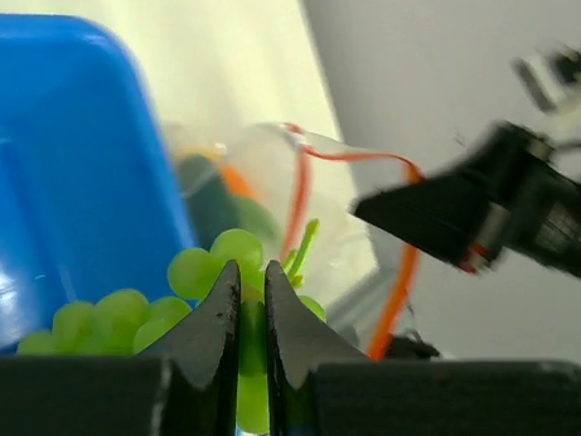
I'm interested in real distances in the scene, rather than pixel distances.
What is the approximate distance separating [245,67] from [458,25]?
1.139 ft

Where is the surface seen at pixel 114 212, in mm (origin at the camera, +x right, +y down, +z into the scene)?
(-129, -5, 347)

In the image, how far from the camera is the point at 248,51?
0.635 metres

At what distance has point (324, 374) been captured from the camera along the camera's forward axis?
3.4 centimetres

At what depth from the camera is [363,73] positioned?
2.764ft

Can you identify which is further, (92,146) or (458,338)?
(458,338)

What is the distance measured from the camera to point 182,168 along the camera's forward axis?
0.459 meters

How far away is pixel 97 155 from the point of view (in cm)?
34.1

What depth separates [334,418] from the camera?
32 mm

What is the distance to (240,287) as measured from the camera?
122 millimetres

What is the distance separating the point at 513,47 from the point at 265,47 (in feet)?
1.170

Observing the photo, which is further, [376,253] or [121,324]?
[376,253]

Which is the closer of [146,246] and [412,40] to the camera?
[146,246]

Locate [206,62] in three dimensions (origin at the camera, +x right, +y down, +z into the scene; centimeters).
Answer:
(-10.0, -18.2, 56.1)

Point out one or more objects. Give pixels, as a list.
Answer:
- green grapes (211, 271)

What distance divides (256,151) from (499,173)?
0.338 metres

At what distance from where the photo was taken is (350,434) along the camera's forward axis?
0.031 m

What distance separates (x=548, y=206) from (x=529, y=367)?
322mm
